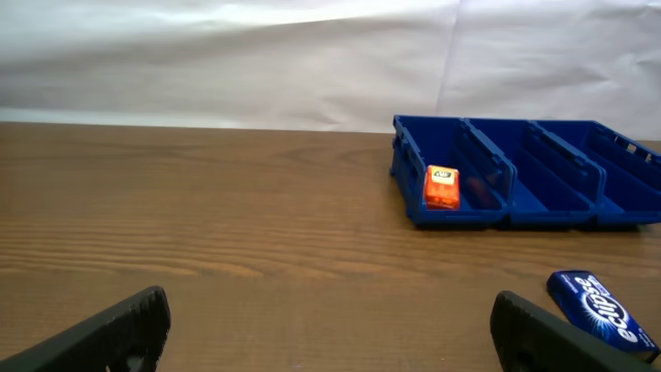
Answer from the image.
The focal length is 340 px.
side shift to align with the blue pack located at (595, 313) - right 211 millimetres
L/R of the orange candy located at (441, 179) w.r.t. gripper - right
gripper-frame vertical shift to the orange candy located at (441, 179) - down 94 millimetres
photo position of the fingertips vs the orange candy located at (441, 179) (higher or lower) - lower
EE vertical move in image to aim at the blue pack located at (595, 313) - down
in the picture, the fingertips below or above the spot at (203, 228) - below
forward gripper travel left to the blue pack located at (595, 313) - 137 millimetres
